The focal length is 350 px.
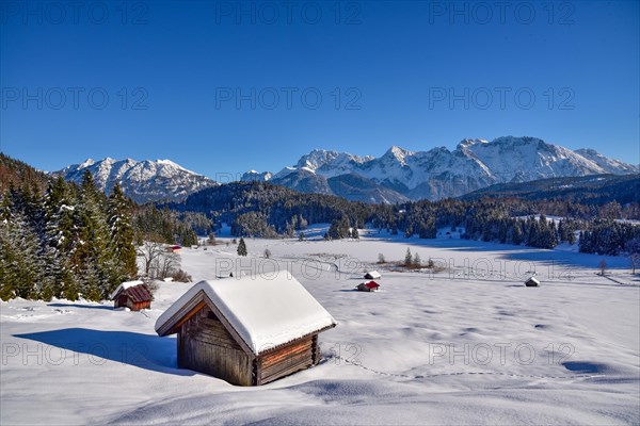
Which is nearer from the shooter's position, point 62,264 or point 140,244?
point 62,264

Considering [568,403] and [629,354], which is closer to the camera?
[568,403]

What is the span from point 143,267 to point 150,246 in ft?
24.0

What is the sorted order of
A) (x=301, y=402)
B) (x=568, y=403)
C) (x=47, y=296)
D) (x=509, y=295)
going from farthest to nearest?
(x=509, y=295) > (x=47, y=296) > (x=301, y=402) > (x=568, y=403)

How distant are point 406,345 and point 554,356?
27.5ft

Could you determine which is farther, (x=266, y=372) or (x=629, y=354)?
(x=629, y=354)

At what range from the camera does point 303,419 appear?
6379 millimetres

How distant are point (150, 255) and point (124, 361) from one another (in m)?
43.5

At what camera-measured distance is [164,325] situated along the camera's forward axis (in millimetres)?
13156

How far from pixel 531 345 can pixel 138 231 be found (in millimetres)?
61424

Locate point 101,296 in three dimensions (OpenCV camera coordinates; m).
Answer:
(-22.20, 8.52, 35.41)

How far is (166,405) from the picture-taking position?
8.54 m

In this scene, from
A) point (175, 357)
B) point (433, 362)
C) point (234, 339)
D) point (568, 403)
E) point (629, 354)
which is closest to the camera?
point (568, 403)

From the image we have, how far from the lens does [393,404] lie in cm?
748

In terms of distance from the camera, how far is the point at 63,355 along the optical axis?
12.8m

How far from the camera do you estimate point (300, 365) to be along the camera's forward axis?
14.2 meters

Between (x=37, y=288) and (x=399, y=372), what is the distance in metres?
29.3

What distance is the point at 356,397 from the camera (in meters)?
9.29

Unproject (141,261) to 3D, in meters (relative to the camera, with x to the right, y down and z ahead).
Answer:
(-32.53, 8.84, 63.34)

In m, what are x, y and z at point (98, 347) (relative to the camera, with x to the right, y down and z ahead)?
(-8.92, 5.44, 14.02)

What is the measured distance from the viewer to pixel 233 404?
828 centimetres

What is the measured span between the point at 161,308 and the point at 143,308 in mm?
2664

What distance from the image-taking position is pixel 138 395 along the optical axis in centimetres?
965
